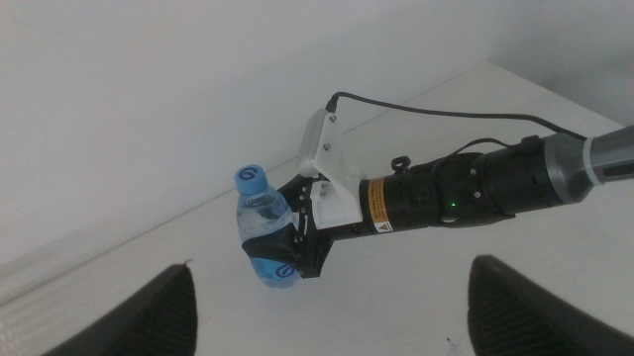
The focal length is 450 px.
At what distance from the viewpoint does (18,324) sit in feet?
1.809

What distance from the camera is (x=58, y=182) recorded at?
1.716 ft

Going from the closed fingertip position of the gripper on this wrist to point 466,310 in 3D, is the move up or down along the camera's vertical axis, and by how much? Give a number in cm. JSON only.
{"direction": "down", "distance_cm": 11.8}

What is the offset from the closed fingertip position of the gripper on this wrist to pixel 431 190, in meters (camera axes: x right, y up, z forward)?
(0.093, 0.020, 0.278)

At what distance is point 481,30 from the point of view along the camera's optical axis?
2.682 ft

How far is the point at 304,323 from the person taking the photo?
20.27 inches

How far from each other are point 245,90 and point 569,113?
529 millimetres

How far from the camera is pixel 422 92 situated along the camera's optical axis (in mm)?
823

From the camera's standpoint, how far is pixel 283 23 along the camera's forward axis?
57.1 centimetres

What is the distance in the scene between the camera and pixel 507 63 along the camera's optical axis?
93.2cm

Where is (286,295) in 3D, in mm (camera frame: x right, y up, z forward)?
(-43, -140, 544)

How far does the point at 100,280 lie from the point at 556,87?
0.936 meters

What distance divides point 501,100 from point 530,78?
0.284 m

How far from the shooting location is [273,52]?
0.589m

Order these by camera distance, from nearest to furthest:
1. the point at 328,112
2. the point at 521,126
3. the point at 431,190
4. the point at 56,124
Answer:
the point at 431,190
the point at 328,112
the point at 56,124
the point at 521,126

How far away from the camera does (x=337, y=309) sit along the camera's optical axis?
20.64 inches

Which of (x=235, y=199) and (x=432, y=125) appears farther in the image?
(x=432, y=125)

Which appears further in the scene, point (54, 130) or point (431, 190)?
point (54, 130)

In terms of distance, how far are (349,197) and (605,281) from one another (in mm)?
332

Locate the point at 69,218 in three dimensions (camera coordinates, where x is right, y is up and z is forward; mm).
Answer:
(-312, -47, 558)

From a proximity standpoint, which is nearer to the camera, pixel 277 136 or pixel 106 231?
pixel 106 231

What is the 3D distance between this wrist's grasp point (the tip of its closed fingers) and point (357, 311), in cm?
42.1

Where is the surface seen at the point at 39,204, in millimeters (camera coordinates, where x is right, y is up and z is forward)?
(-329, -28, 525)

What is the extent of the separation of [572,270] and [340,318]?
27.9 cm

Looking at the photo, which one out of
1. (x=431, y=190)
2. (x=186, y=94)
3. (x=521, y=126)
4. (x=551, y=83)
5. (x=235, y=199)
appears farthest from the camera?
(x=551, y=83)

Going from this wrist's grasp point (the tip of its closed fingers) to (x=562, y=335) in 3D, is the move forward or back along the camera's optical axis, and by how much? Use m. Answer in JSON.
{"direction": "back", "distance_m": 0.041}

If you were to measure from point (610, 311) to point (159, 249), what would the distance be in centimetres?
55.3
